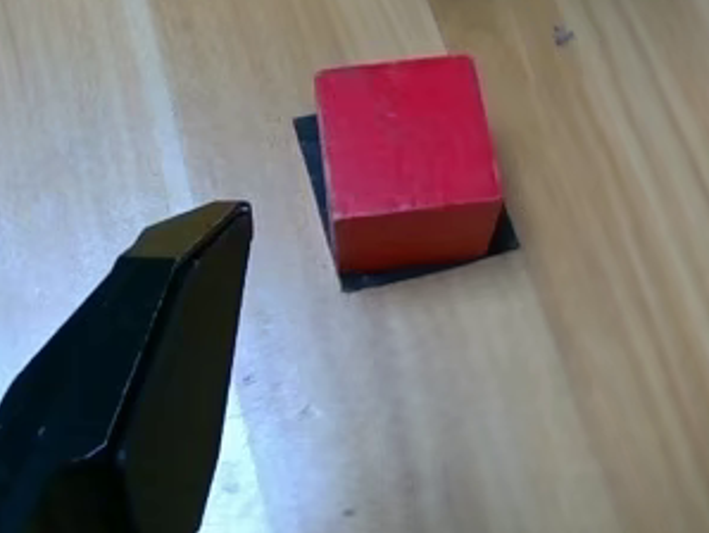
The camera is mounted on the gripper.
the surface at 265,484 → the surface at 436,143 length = 9.3 centimeters
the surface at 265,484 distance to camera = 23.7 centimeters
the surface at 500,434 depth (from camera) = 23.8 centimeters
